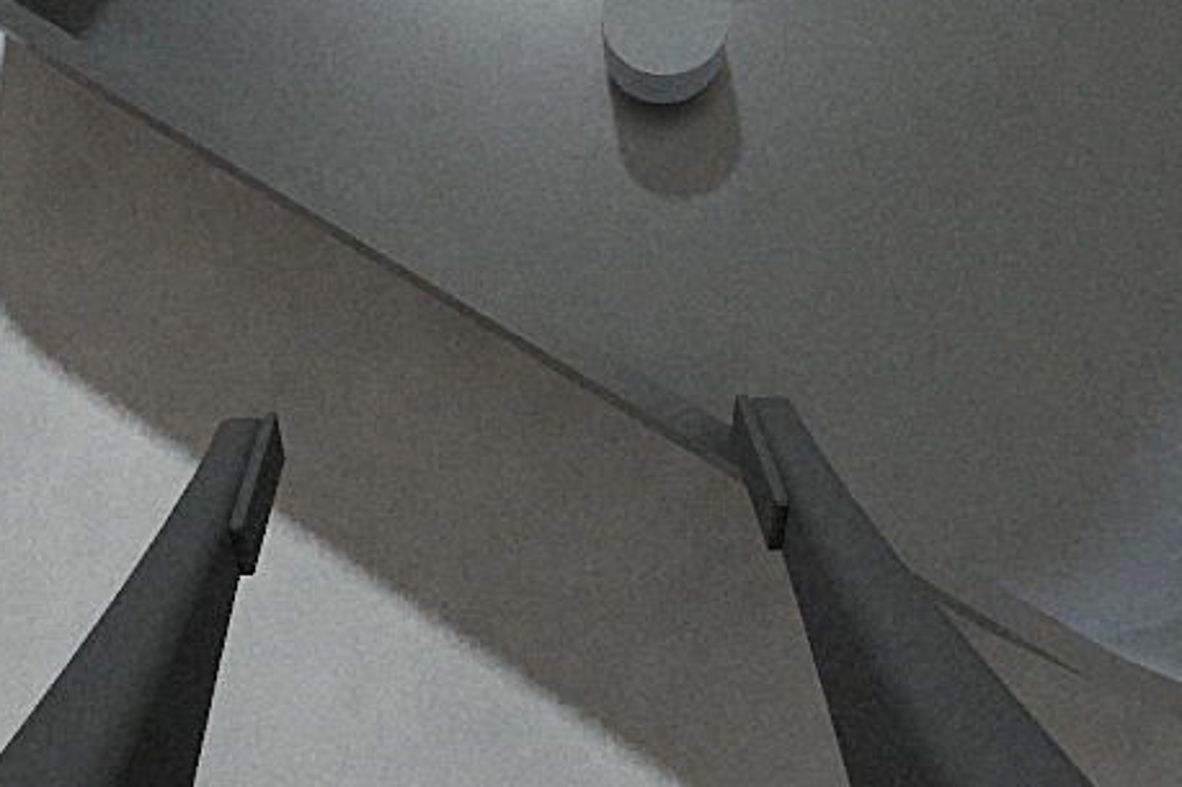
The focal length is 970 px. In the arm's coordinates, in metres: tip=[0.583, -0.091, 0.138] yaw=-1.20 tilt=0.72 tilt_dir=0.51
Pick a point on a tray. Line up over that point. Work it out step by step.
Tray: pixel (901, 119)
Spot straight below the gripper: (553, 438)
Offset right in the image ~ 0.077 m
Offset up in the image ~ 0.062 m
Image right, in the arm's axes = (cos(yaw), sin(yaw)) = (cos(-1.20), sin(-1.20)) = (0.362, -0.932)
Image up, in the arm's axes = (-sin(yaw), cos(yaw)) = (0.932, 0.362)
Move = offset right * image right + offset up * image up = 0.077 * (0.362, -0.932) + 0.062 * (0.932, 0.362) = (0.086, -0.049) m
New position = tip + move = (0.583, -0.091) + (0.086, -0.049) = (0.669, -0.140) m
Length of the move = sqrt(0.086**2 + (-0.049)**2) = 0.099 m
Lined up already (within 0.02 m)? 0.099 >= 0.02, so no
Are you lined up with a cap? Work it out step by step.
Cap: pixel (664, 27)
Spot straight below the gripper: (553, 438)
Offset right in the image ~ 0.028 m
Offset up in the image ~ 0.080 m
Image right, in the arm's axes = (cos(yaw), sin(yaw)) = (cos(-1.20), sin(-1.20)) = (0.362, -0.932)
Image up, in the arm's axes = (-sin(yaw), cos(yaw)) = (0.932, 0.362)
Move = offset right * image right + offset up * image up = 0.028 * (0.362, -0.932) + 0.080 * (0.932, 0.362) = (0.085, 0.003) m
New position = tip + move = (0.583, -0.091) + (0.085, 0.003) = (0.668, -0.088) m
Length of the move = sqrt(0.085**2 + 0.003**2) = 0.085 m
Lined up (within 0.02 m)? 0.085 >= 0.02, so no
